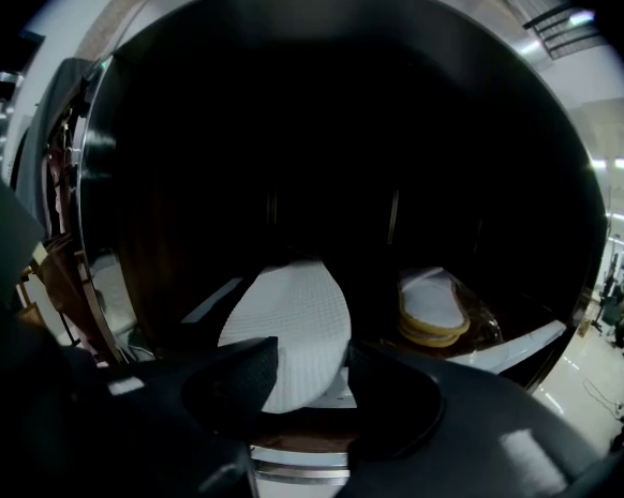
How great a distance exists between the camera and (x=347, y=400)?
97 millimetres

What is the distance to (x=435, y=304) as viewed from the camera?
6.20 inches

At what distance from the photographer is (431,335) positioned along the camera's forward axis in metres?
0.13

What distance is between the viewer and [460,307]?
145 millimetres

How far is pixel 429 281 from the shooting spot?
0.684 ft

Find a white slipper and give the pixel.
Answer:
(295,328)

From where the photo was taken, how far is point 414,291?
0.630ft

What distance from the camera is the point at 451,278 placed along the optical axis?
0.22m

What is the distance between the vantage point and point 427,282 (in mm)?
206
